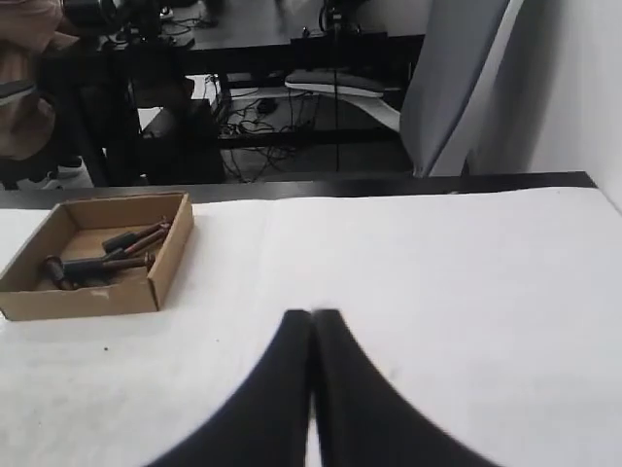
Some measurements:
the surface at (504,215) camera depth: 20.8 inches
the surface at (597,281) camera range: 17.0 inches
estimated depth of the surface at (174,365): 15.5 inches
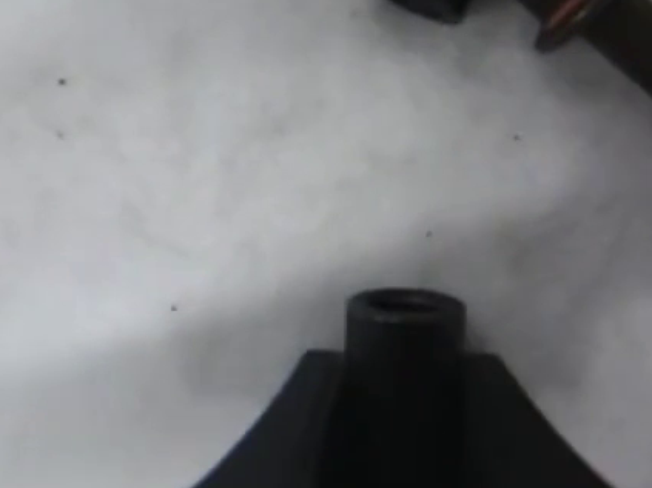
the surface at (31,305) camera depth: 5.2 inches
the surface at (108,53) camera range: 4.9 inches
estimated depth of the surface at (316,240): 5.0 inches
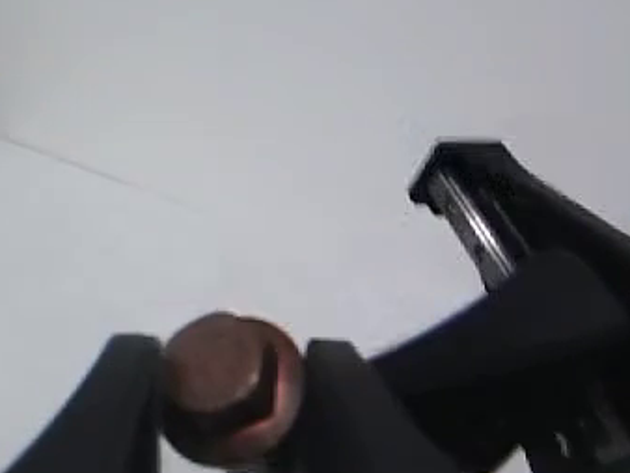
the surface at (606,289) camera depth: 7.1 inches
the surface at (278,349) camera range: 4.5 inches
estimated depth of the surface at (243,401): 4.2 inches
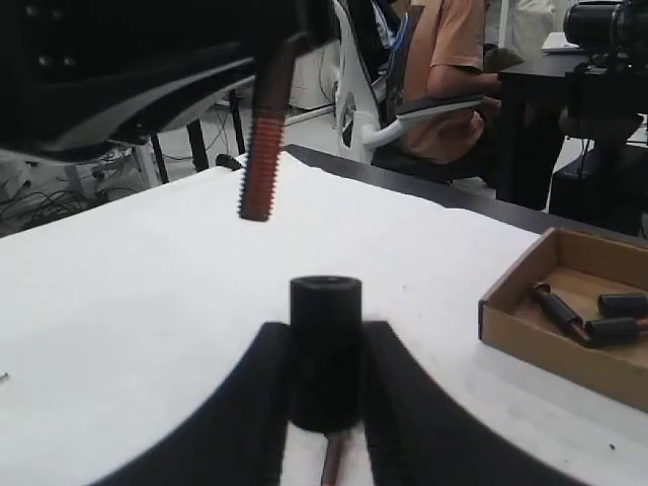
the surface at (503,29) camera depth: 181.4 inches
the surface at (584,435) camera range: 12.8 inches
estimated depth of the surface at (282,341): 4.1 inches
